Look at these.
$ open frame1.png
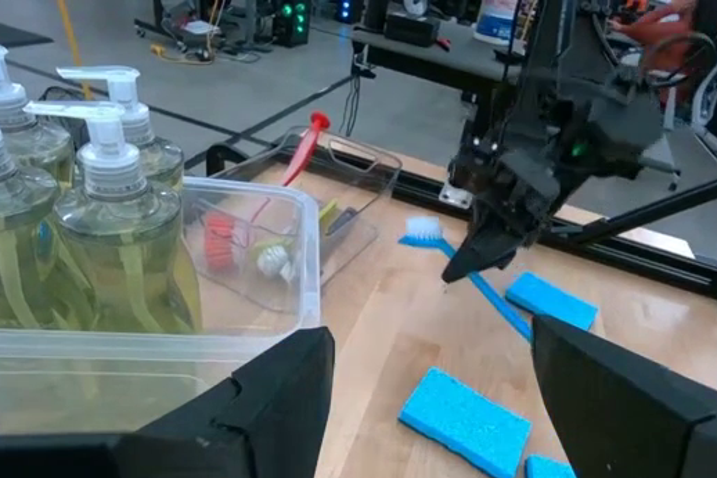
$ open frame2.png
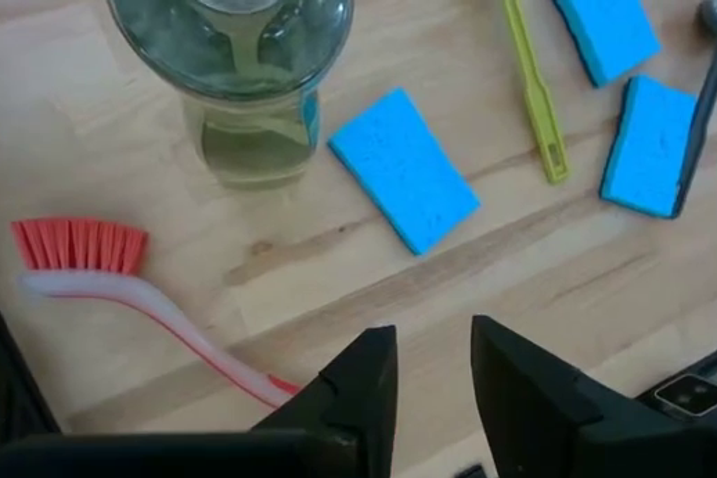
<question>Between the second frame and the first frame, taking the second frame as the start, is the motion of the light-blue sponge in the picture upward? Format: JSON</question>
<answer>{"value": "no"}</answer>
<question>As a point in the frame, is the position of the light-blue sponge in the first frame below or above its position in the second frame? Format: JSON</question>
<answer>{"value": "below"}</answer>
